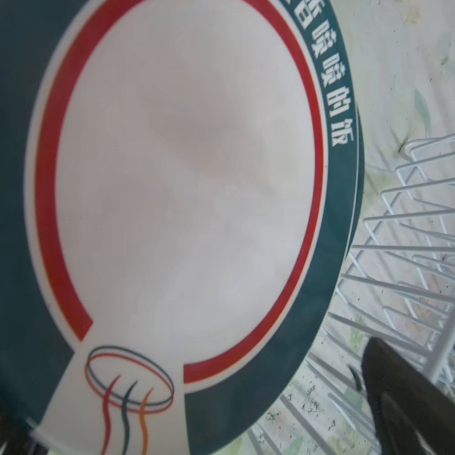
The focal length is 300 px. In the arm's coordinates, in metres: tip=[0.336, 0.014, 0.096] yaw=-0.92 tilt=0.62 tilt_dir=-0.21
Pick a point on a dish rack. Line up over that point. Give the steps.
Dish rack: pixel (411, 282)
Going straight down, the gripper lands at: (138, 272)
Offset right in the image ≈ 0.282 m
Offset up in the image ≈ -0.062 m
Image right, in the arm's axes = (cos(yaw), sin(yaw)) = (cos(-0.92), sin(-0.92)) = (0.606, -0.796)
Image up, in the arm's axes = (-sin(yaw), cos(yaw)) = (0.796, 0.606)
Move = offset right × image right + offset up × image up = 0.282 × (0.606, -0.796) + (-0.062) × (0.796, 0.606) = (0.122, -0.262) m
Goal = tip + move = (0.336, 0.014) + (0.122, -0.262) = (0.458, -0.248) m
Length of the move = √(0.122² + (-0.262)²) = 0.289 m
Lined up to begin with (within 0.02 m)? 0.289 ≥ 0.02, so no
